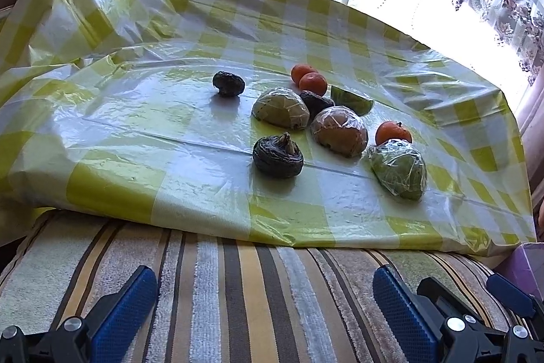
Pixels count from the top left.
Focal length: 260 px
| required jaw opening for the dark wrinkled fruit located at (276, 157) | 3.7 cm |
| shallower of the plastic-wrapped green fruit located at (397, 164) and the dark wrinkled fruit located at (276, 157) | the dark wrinkled fruit |
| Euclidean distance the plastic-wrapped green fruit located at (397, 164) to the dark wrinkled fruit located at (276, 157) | 11.8 cm |
